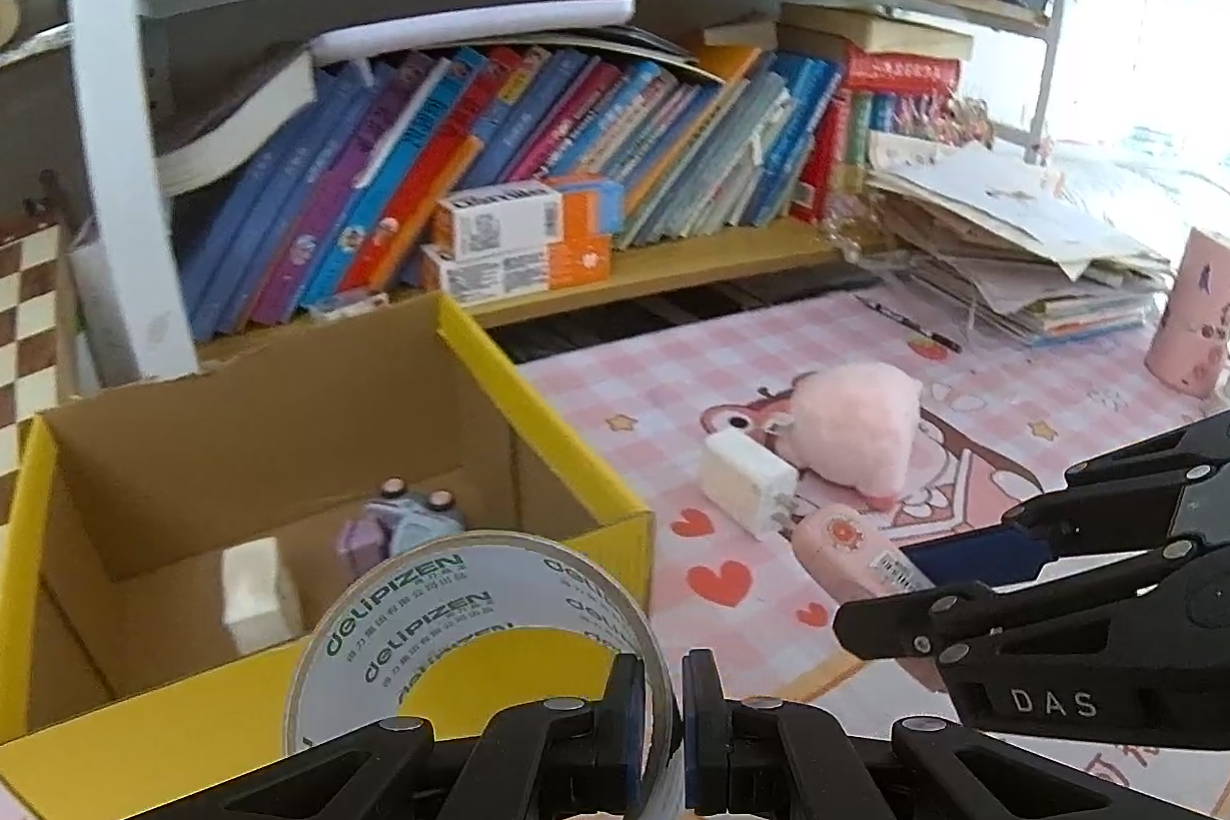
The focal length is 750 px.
If pixel rows were numbered from the bottom of the photo upward, which of the white foam block at (259, 595) or the pink plush would sit on a higher-numbered row?
A. the pink plush
B. the white foam block
A. the pink plush
From the camera's own point of view, is the pink plush toward its right or left?
A. right
B. left
A. right
Would the white foam block at (259, 595) have a smaller row number than the pink plush in an image array where row 0 is the top?
A. no
B. yes
A. no
In a horizontally flipped copy of this photo, is the white charger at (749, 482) to the left or right of the white foam block at (259, 595)?
A. left
B. right
A. left
A vertical partition drawn in the image halfway between the white foam block at (259, 595) and the pink plush splits the picture in two. Which part holds the white foam block at (259, 595): left or right?
A. left
B. right
A. left
